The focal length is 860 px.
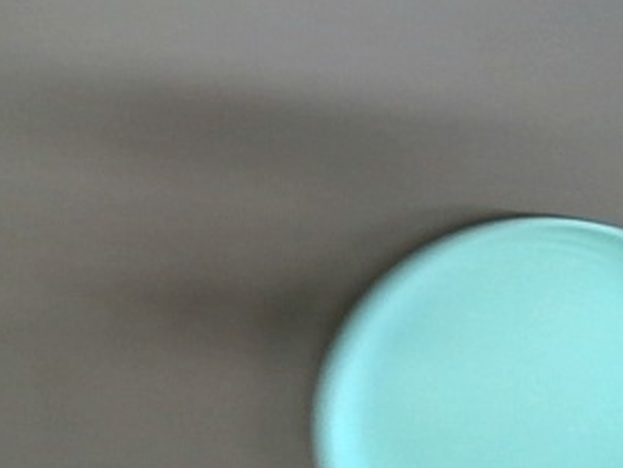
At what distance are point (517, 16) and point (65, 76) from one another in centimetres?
20.3

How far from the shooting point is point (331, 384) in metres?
0.40

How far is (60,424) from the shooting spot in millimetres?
423

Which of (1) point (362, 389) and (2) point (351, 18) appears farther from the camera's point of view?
(1) point (362, 389)

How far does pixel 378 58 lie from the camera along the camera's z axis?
1.249 feet

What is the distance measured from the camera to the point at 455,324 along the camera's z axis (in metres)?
0.41

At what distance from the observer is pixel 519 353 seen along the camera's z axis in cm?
41.4

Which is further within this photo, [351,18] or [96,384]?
[96,384]

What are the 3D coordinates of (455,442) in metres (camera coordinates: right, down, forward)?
(0.070, 0.101, 0.425)

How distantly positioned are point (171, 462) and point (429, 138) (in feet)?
0.67

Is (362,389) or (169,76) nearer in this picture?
(169,76)

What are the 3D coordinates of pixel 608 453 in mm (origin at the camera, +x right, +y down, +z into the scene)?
(146, 107, 429)

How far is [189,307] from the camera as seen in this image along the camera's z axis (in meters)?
0.41

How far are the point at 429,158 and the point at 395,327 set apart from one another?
80 mm

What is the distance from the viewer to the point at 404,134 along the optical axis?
1.279 ft

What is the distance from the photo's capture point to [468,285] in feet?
1.32

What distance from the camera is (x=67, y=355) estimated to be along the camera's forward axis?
413 millimetres

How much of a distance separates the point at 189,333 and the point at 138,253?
0.05 m

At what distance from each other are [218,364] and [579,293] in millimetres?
174

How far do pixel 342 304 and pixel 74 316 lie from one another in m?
0.13

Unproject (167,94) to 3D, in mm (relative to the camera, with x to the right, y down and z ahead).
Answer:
(-65, -63, 382)
